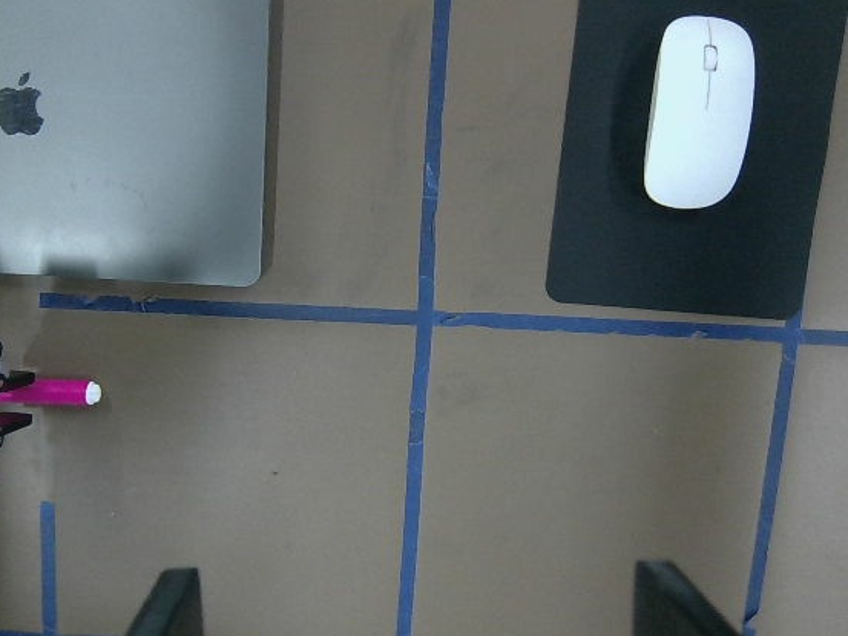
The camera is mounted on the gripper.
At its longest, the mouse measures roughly 11 cm.
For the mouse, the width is 6 cm.
